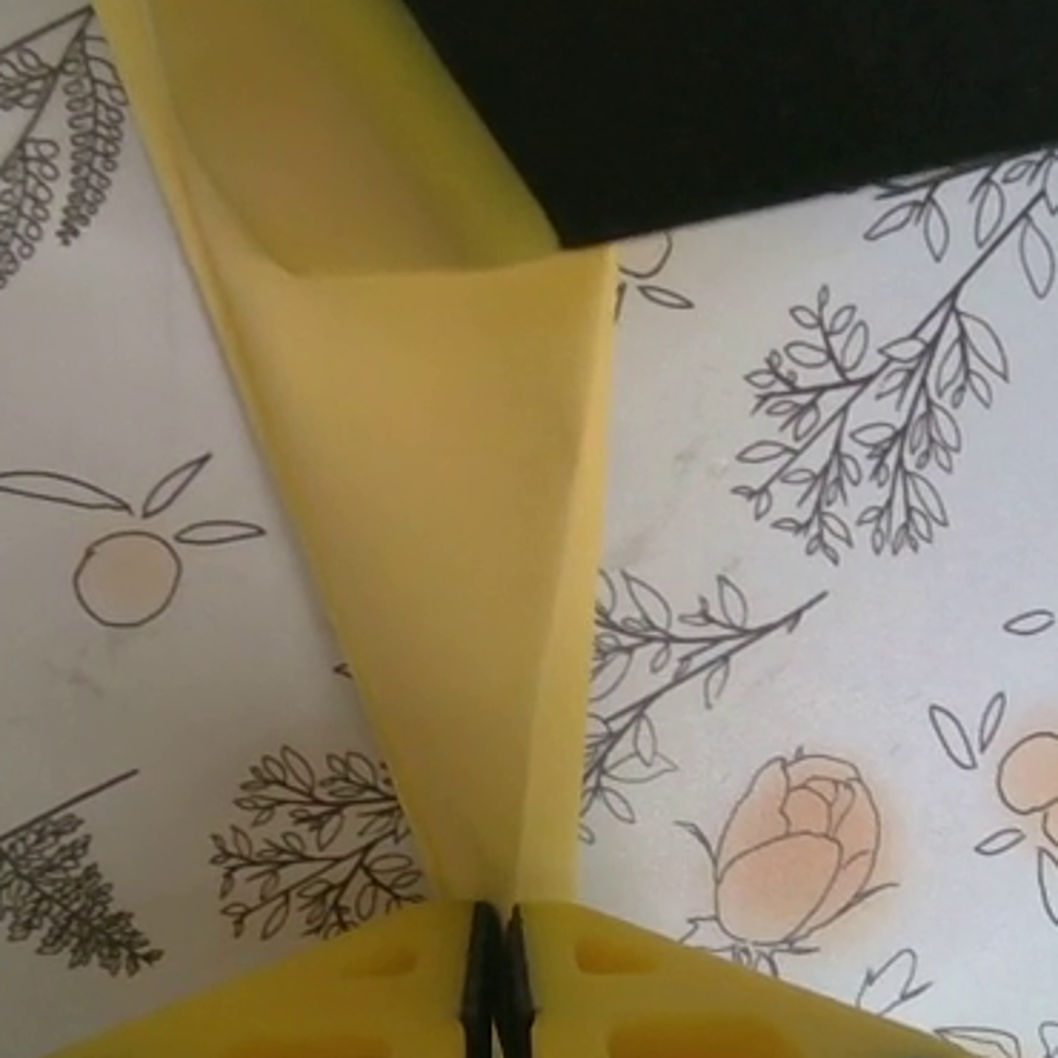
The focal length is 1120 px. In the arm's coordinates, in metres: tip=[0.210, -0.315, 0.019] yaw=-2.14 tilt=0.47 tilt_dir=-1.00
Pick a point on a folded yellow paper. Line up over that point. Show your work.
Folded yellow paper: at (427, 484)
Spot straight below the gripper: (487, 926)
Offset right in the picture ≈ -0.005 m
Offset up in the picture ≈ 0.039 m
Picture right, in the arm's axes = (cos(yaw), sin(yaw)) = (cos(-2.14), sin(-2.14)) = (-0.539, -0.842)
Picture up, in the arm's axes = (-sin(yaw), cos(yaw)) = (0.842, -0.539)
Move = offset right × picture right + offset up × picture up = -0.005 × (-0.539, -0.842) + 0.039 × (0.842, -0.539) = (0.036, -0.017) m
Target = tip + move = (0.210, -0.315) + (0.036, -0.017) = (0.246, -0.332) m
Length of the move = √(0.036² + (-0.017)²) = 0.040 m
Lined up before moving (within 0.02 m)? 0.040 ≥ 0.02, so no
